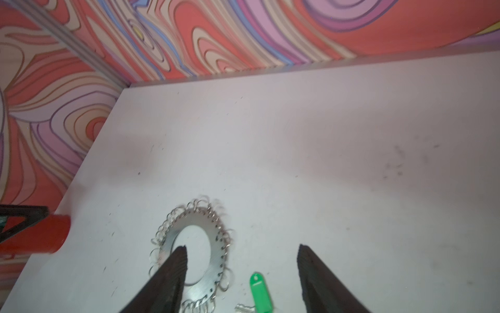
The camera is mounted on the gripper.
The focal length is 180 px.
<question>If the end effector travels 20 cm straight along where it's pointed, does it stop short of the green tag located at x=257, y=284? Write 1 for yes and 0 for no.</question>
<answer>0</answer>
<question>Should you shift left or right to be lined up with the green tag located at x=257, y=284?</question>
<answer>From what I can see, right.</answer>
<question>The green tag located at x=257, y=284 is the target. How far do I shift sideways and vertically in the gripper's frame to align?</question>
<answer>It's 2.2 cm to the right and 17.5 cm down in the gripper's frame.</answer>
